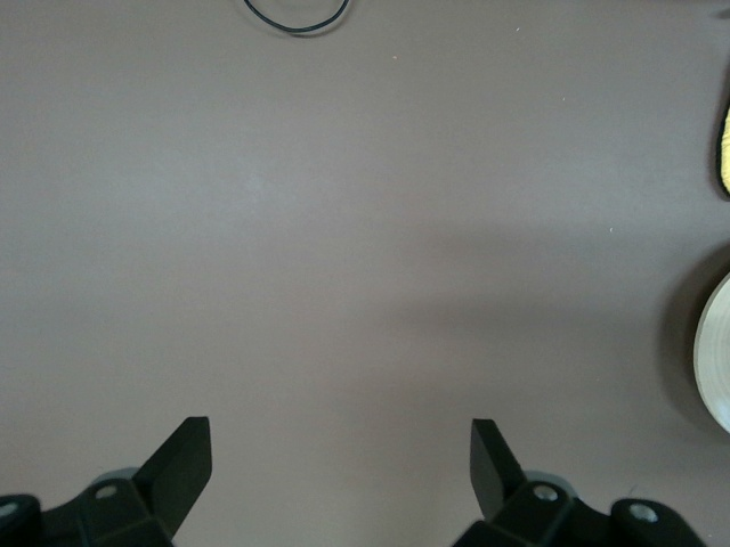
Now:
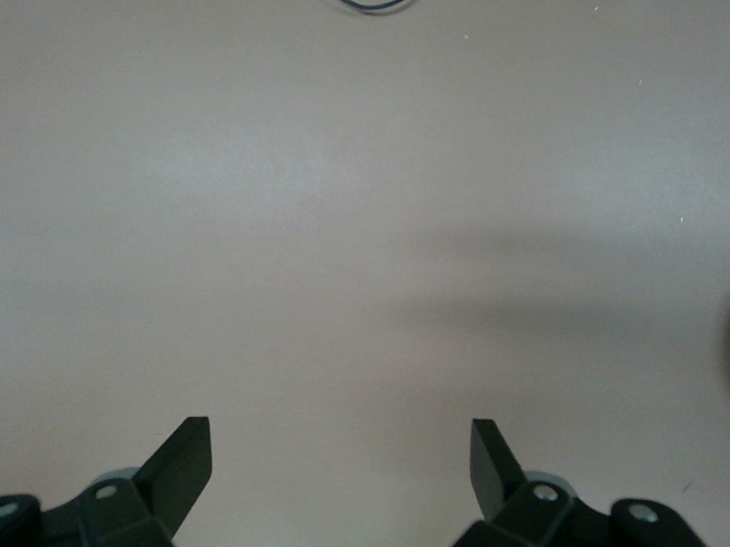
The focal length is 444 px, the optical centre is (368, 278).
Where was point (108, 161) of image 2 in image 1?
[36, 188]
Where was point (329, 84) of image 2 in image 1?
[260, 106]
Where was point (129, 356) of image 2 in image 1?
[66, 388]
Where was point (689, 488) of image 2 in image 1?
[633, 490]
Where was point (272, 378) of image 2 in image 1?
[216, 404]
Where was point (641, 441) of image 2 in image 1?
[586, 447]
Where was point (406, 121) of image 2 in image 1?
[340, 141]
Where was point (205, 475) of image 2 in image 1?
on the gripper
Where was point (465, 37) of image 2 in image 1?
[394, 57]
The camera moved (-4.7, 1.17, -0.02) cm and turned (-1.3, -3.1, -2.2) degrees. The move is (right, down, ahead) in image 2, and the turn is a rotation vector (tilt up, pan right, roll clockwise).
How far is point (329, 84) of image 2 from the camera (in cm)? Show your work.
Match in image 1: (260, 106)
Lens distortion: small
Without the rotation = (260, 106) rotated by (1.3, 3.1, 2.2) degrees = (291, 93)
Parallax in x = 291 − 329 = -38 px
Pixels from centre = 291 − 368 = -77 px
Depth = (focal length × move right − pixels from centre × move ahead) / parallax = (444 × (-4.7) − (-77) × (-0.02)) / (-38) = (-2086.8 − 1.54) / (-38) = -2088.34 / (-38) = 55.0 cm
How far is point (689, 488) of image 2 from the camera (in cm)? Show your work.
Match in image 1: (633, 490)
Lens distortion: small
Without the rotation = (633, 490) rotated by (1.3, 3.1, 2.2) degrees = (655, 495)
Parallax in x = 655 − 689 = -34 px
Pixels from centre = 655 − 368 = 287 px
Depth = (focal length × move right − pixels from centre × move ahead) / parallax = (444 × (-4.7) − 287 × (-0.02)) / (-34) = (-2086.8 − (-5.74)) / (-34) = -2081.06 / (-34) = 61.2 cm
